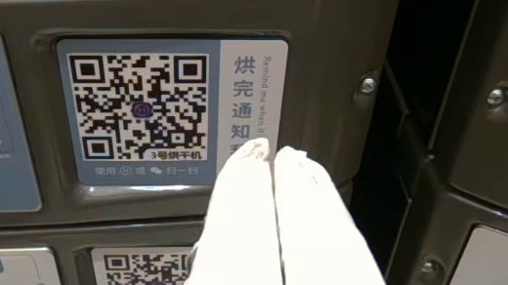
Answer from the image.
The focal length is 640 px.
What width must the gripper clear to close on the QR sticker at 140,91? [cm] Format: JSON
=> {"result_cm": 6.2}
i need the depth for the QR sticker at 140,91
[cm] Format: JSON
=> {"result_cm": 29.0}
